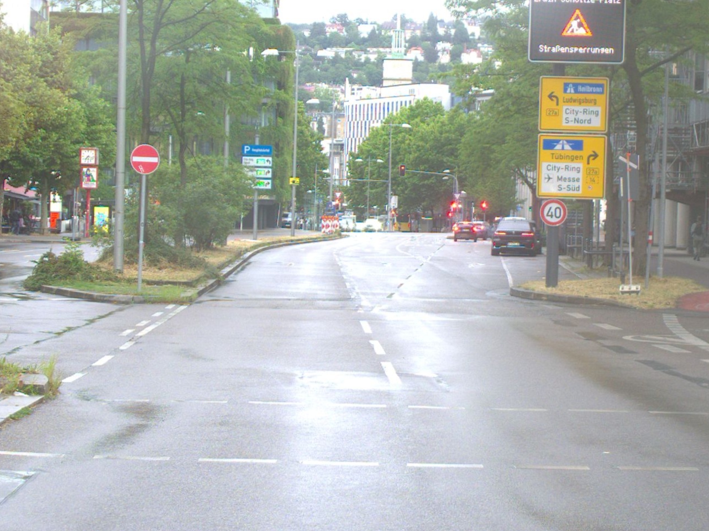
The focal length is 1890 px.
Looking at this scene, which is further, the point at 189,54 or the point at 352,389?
the point at 189,54

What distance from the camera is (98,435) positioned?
1372 cm

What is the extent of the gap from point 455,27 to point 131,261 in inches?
442

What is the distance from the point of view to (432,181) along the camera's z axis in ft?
138

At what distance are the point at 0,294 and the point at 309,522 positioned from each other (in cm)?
1845

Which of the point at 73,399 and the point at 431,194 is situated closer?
the point at 73,399

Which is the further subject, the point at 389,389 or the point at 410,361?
the point at 410,361

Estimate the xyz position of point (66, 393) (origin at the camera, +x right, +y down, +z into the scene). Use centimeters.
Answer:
(-255, 112, 1667)

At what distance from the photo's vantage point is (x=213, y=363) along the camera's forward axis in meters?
21.1

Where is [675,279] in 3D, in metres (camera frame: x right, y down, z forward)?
(7.54, 0.33, 44.59)

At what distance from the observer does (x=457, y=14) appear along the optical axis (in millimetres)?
41761

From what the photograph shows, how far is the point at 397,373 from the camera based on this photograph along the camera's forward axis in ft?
64.9

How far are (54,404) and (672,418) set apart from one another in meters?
5.12

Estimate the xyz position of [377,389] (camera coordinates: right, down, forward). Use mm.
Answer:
(215, 1175, 17962)

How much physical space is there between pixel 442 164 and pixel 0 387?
26265 millimetres

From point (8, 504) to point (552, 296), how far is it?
29962 mm

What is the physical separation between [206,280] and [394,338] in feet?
54.0

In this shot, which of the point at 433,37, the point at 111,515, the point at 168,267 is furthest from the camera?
the point at 168,267

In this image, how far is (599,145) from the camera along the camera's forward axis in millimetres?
41745

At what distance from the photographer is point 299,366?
20.9 m

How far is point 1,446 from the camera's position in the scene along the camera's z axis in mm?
12831

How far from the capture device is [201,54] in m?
56.6

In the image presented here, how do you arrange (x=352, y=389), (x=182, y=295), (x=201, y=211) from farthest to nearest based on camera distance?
1. (x=201, y=211)
2. (x=182, y=295)
3. (x=352, y=389)
